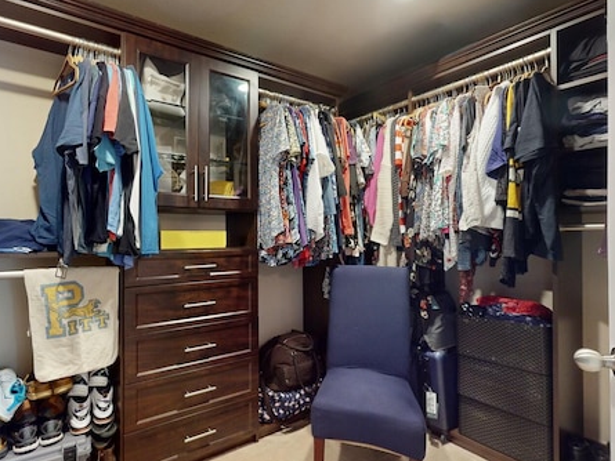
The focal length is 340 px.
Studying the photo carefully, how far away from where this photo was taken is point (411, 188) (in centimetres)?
210

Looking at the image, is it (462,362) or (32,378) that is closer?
(32,378)

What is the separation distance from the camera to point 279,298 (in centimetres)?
260

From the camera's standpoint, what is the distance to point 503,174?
1.76 metres

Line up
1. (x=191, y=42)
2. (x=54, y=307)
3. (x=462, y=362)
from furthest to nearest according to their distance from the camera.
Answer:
(x=462, y=362)
(x=191, y=42)
(x=54, y=307)

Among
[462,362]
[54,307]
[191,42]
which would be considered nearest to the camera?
[54,307]

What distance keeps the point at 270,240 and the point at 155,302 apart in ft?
2.29

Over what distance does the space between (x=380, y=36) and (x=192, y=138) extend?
135cm

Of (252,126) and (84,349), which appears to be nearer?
(84,349)

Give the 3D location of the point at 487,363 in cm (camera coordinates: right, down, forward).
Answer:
(92, 71, 194)

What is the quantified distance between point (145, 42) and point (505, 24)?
6.66ft

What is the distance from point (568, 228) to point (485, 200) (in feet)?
1.13

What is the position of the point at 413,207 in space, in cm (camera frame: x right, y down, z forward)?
(60, -13, 210)

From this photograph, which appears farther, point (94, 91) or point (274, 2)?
point (274, 2)

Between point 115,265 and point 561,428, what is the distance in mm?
2331

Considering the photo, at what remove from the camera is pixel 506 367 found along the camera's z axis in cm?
187

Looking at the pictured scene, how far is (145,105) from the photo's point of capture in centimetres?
149

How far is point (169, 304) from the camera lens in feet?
5.32

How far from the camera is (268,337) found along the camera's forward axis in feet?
8.25

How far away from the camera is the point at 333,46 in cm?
225

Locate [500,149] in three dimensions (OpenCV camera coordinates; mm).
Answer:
(891, -384, 1758)

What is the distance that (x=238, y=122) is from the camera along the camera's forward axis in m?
1.99

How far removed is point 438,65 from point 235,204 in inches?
57.3
